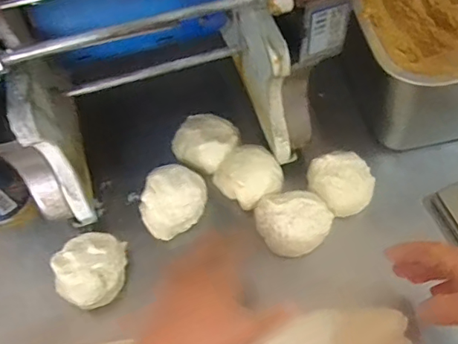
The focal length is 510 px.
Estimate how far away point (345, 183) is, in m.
0.530
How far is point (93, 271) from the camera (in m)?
0.482
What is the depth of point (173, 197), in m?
0.515
